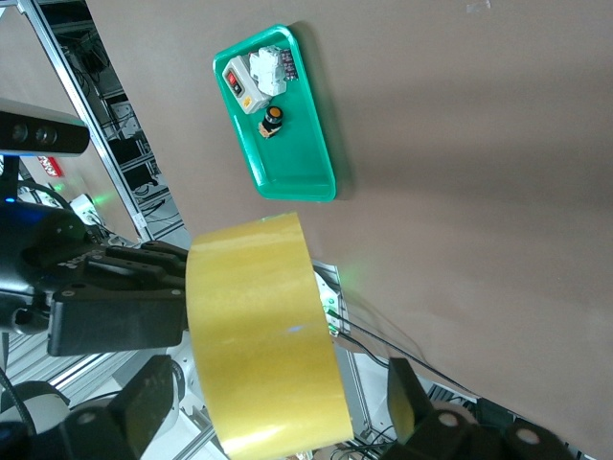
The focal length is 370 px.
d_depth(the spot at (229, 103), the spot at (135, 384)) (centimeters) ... 68.9
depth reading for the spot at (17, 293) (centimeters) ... 17.3
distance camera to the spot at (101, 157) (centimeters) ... 180.3
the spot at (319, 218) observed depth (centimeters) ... 85.0
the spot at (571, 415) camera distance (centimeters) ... 64.0
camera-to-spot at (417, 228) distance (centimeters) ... 67.3
